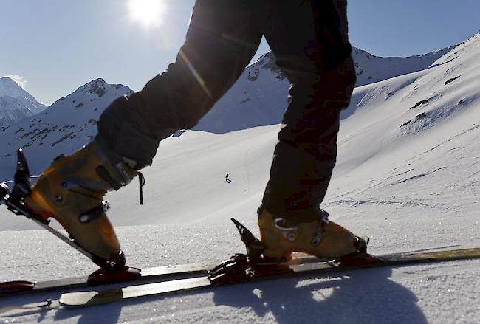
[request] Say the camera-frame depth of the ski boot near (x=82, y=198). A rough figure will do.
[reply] About 144 centimeters.
